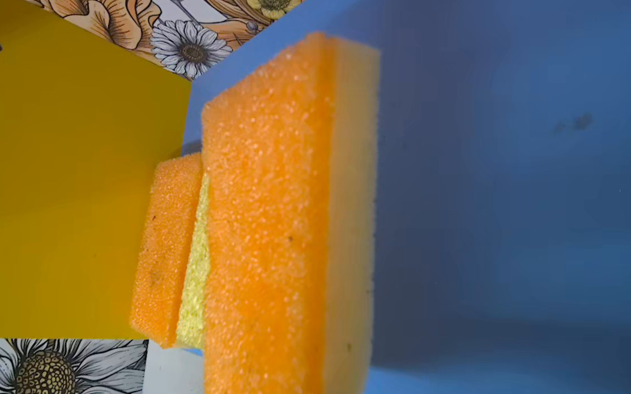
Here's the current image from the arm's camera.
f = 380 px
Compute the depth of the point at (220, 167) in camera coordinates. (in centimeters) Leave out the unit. 12.6
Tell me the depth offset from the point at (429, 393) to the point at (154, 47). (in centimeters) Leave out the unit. 44.4
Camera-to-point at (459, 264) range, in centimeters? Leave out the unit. 12.9
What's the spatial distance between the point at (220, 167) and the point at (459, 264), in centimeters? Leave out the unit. 8.6
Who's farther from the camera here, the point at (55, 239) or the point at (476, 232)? point at (55, 239)
